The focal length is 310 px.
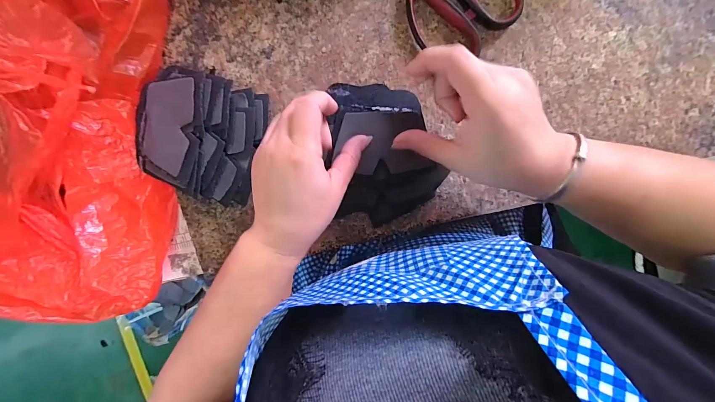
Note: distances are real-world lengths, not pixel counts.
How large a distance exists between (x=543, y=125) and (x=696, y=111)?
0.21 m

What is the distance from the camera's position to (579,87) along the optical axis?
29.6 cm

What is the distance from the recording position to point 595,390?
122mm

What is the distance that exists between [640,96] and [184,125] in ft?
1.43

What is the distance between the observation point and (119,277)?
0.31 metres

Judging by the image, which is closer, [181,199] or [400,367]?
[400,367]

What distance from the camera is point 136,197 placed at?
0.31 m

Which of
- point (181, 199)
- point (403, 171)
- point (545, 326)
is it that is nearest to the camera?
point (545, 326)

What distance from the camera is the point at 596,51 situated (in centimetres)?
29.2

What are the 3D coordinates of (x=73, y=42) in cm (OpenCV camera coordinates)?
(-17.1, -9.5, 18.4)

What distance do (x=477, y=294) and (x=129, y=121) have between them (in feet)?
1.14

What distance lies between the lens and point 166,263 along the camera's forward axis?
1.214 feet

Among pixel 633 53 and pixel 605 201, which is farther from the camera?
pixel 633 53

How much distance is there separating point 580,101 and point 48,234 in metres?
0.55

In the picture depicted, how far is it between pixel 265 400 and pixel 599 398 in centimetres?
16.2

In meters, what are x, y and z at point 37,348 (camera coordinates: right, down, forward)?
(-1.219, 0.562, 1.164)

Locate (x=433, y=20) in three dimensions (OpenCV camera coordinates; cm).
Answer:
(7.3, -17.5, 29.6)

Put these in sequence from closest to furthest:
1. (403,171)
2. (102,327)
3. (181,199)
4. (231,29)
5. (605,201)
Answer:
(605,201) < (403,171) < (231,29) < (181,199) < (102,327)

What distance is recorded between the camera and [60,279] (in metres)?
0.32

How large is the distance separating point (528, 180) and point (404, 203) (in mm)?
118

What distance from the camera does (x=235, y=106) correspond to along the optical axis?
299 millimetres

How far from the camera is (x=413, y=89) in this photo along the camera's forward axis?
0.30m
